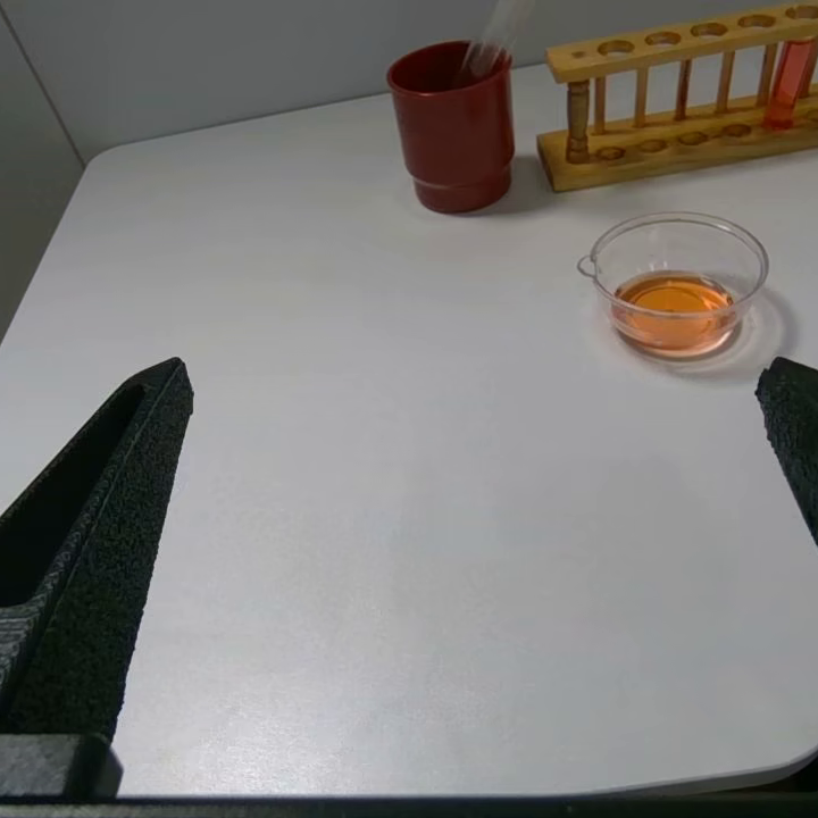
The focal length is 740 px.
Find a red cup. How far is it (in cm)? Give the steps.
Position in the image: (453, 120)
Endpoints: (398, 129), (511, 124)
Size in the image = sqrt((511 - 398)^2 + (129 - 124)^2) = 113 px
Actual size: about 7.3 cm
Distance from the camera = focal length * actual size / size in the image = 740 * 7.3 / 113 = 47.8 cm
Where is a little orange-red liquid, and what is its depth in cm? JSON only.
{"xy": [676, 336], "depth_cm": 37.4}
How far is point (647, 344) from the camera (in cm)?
38.6
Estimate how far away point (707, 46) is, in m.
0.443
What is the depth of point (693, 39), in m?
0.446
